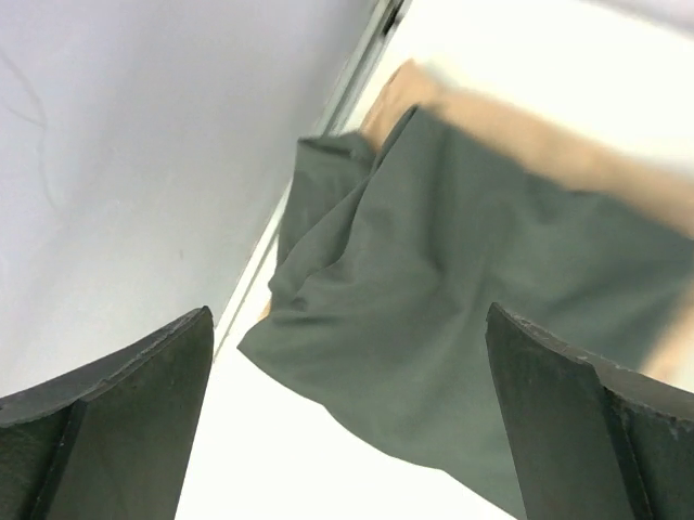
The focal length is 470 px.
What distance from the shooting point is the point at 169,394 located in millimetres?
112

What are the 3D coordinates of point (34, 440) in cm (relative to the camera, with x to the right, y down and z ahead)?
(-4.3, 2.5, 6.5)

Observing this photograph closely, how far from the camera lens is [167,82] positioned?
0.870 feet

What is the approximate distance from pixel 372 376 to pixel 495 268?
4.05 inches

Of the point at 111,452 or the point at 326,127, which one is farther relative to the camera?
the point at 326,127

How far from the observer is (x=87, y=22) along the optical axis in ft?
0.697

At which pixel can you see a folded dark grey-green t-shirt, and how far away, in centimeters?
(476, 282), 29.5 centimeters

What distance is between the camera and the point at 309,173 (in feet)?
1.118

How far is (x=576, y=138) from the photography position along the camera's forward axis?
29.3cm

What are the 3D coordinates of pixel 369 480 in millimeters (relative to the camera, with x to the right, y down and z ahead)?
(16, 163, 343)

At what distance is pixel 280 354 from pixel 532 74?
0.825 ft

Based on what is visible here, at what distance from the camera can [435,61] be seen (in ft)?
1.096

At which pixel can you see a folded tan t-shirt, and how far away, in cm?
(583,167), 28.9 cm

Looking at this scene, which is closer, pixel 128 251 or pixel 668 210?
pixel 668 210

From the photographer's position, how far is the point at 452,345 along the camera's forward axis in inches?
11.43

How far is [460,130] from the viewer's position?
1.021ft

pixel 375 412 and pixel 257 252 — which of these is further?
pixel 257 252

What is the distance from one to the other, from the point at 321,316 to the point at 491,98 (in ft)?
0.610

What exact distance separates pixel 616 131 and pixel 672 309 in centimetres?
11.5
